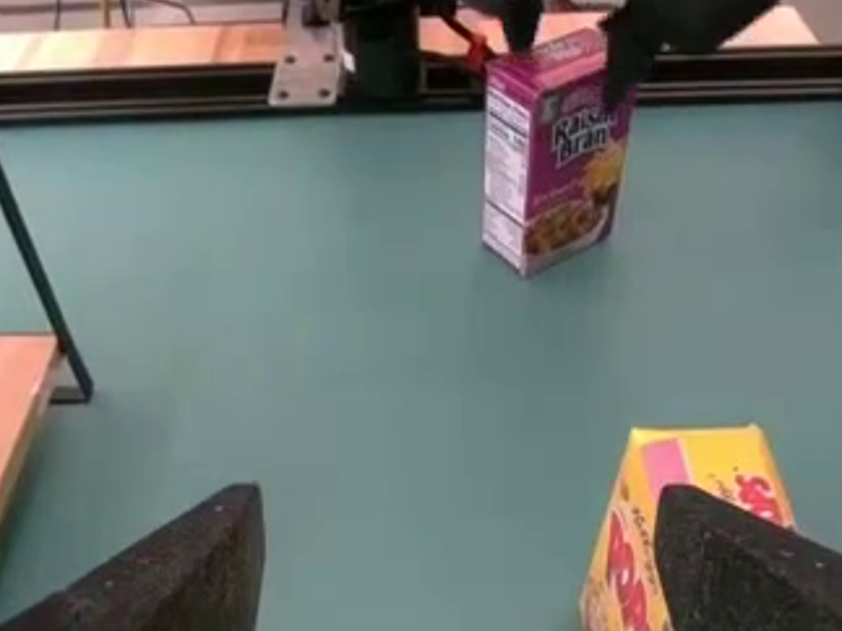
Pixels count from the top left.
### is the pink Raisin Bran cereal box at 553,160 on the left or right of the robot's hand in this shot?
right

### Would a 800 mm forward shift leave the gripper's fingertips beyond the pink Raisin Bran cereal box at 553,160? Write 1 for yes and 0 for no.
1

